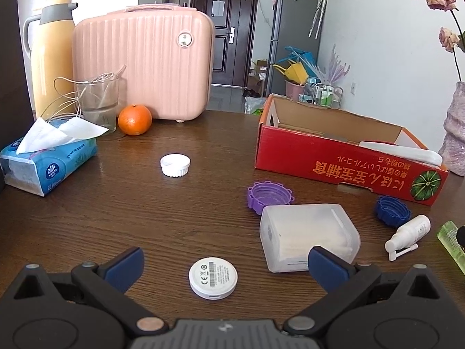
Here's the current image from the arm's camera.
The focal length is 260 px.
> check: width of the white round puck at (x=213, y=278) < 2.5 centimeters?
No
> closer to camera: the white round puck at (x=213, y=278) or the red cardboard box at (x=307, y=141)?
The white round puck
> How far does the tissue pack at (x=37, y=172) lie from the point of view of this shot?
25.5 centimeters
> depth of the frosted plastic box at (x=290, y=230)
21.9 centimeters
